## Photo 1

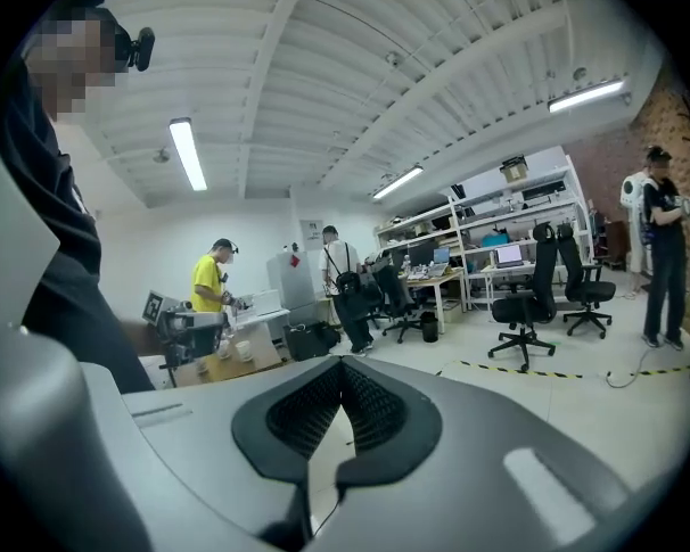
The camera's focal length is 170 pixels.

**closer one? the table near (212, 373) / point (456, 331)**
The table near (212, 373)

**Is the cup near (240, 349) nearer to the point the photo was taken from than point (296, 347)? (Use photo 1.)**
Yes

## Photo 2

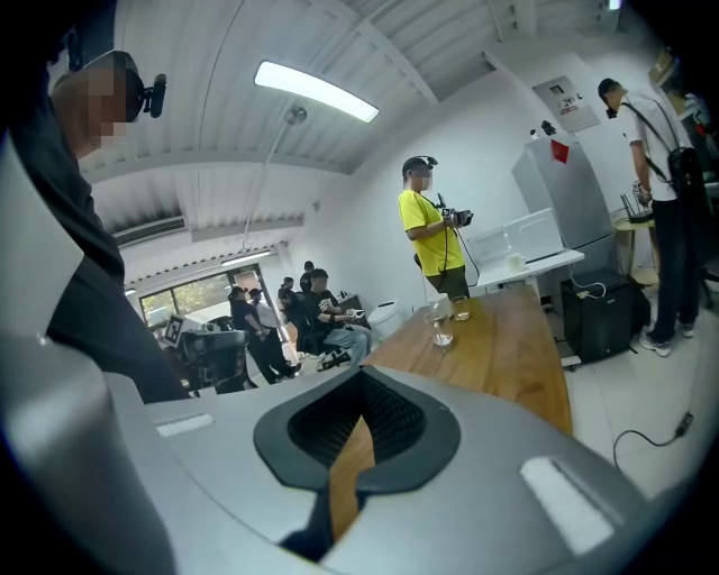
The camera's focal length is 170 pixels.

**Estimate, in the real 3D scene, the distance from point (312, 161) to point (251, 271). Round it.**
382 centimetres

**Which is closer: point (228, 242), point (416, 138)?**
Point (416, 138)

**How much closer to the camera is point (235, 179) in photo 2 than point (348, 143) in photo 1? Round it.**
35 centimetres

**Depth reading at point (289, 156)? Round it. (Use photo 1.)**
218 centimetres

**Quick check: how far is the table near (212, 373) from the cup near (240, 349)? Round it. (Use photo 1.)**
18 centimetres

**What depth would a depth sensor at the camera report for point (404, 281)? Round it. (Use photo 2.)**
252 centimetres

